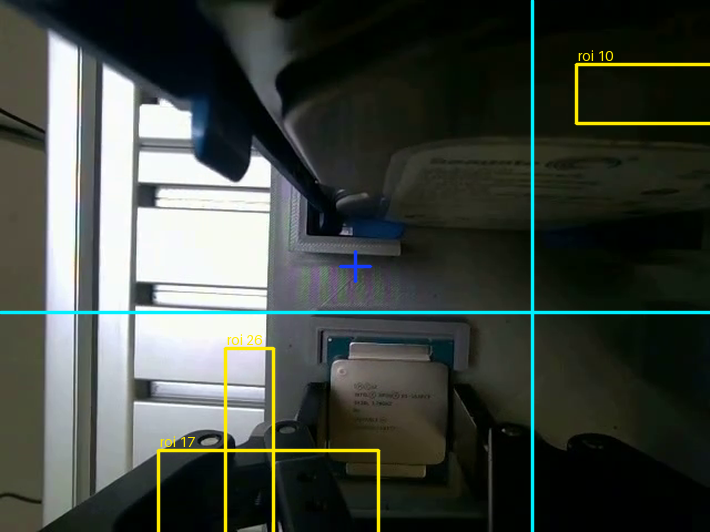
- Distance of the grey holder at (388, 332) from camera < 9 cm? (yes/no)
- no
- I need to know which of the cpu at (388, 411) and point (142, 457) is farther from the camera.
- point (142, 457)
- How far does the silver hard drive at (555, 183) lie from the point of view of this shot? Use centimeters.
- approximately 6.4 cm
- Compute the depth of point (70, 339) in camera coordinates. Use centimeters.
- approximately 17.1 cm
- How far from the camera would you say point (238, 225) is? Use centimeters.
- approximately 16.9 cm
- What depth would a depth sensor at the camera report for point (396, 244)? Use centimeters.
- approximately 12.3 cm
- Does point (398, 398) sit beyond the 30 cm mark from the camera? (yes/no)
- no
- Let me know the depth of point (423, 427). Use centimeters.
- approximately 15.1 cm
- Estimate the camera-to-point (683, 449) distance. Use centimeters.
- approximately 16.3 cm
